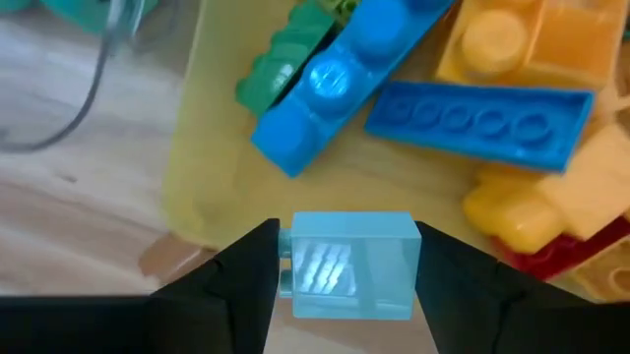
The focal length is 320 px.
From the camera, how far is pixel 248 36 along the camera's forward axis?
6.96 inches

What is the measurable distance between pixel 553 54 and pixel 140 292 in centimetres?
27.1

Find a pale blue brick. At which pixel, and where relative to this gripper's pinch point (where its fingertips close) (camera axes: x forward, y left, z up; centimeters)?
(351, 265), offset (-1.5, 0.0, -0.7)

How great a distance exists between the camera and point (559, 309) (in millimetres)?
48

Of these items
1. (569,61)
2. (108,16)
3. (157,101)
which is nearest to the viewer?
(569,61)

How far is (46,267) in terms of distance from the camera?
0.227 m

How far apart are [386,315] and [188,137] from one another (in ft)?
0.371

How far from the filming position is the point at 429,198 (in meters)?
0.197

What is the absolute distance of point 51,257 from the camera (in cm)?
22.6

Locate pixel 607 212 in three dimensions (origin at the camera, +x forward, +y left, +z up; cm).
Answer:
(12.6, -11.6, -1.4)

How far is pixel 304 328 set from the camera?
0.211 metres

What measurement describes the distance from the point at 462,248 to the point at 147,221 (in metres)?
0.204

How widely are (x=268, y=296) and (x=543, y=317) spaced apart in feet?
0.202

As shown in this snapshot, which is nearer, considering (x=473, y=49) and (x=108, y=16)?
(x=473, y=49)

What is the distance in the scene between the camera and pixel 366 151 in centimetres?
19.9

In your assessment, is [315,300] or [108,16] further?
[108,16]

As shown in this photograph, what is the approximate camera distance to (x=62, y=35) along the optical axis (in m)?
0.214

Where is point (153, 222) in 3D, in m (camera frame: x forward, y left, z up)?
(0.217, 0.110, -0.030)
